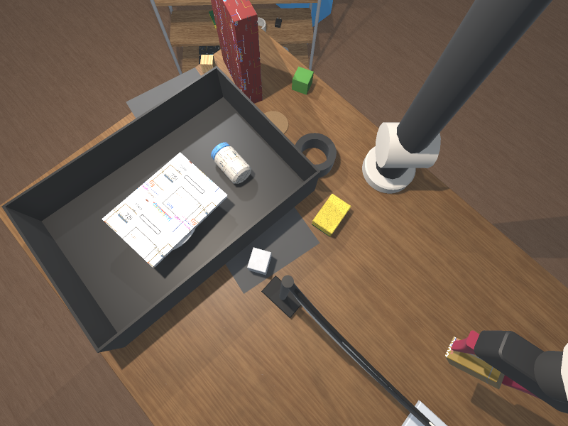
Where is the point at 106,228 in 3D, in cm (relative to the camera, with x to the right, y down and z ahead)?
(-45.4, 3.9, 82.8)

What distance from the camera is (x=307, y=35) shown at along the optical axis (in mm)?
1886

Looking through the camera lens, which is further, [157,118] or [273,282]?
[157,118]

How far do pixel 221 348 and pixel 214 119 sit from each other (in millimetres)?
616

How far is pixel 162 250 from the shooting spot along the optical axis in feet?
2.43

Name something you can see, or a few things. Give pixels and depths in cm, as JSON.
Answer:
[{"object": "block", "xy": [259, 260], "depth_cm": 76.4}, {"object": "box", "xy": [240, 44], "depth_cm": 73.7}, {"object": "book", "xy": [165, 209], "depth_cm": 76.7}]

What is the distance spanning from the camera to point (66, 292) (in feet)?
2.24

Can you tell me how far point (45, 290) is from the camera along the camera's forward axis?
1682mm

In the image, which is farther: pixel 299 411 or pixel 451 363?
pixel 299 411

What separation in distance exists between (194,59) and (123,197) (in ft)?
5.29

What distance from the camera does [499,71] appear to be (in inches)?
85.78

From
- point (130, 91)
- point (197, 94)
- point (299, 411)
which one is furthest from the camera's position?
point (130, 91)

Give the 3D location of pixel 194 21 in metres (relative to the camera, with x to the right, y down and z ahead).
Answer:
(-0.528, -1.125, 1.898)

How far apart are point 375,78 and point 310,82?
139.3 cm

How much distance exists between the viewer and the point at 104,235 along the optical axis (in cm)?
82.3

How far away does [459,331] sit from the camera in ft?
2.54

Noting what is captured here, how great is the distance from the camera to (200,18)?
1906 mm

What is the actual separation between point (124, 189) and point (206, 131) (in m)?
0.27
